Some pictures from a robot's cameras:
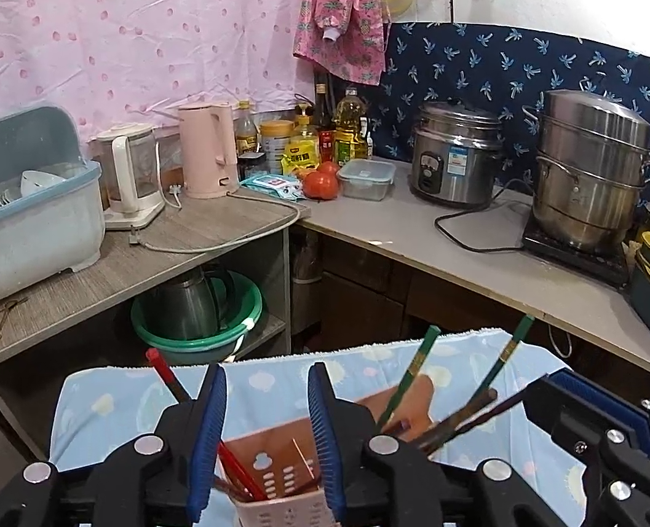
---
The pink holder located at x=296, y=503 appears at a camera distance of 22 centimetres.
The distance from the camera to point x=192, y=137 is 86 centimetres.
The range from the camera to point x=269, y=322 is 105 centimetres.
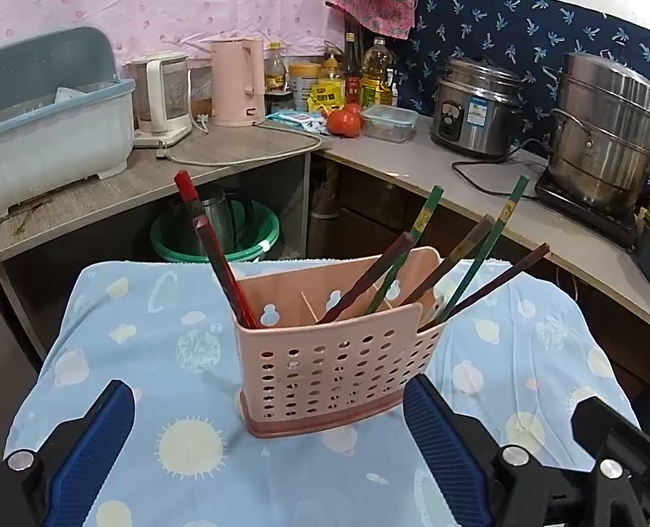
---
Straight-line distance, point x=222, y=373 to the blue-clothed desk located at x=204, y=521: 17 centimetres.
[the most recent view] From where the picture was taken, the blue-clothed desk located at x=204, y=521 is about 25 centimetres away.
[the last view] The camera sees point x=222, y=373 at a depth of 38 centimetres.
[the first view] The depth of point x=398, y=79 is 120 centimetres.
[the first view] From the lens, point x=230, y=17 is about 94 centimetres away.
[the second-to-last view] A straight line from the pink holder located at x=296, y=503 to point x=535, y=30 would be 122 centimetres long.
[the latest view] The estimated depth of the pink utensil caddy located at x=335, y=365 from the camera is 29 centimetres.
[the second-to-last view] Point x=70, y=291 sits 55 centimetres from the camera.
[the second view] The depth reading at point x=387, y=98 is 114 centimetres.
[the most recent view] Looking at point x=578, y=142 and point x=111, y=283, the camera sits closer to point x=111, y=283.
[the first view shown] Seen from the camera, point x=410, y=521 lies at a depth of 6 centimetres.
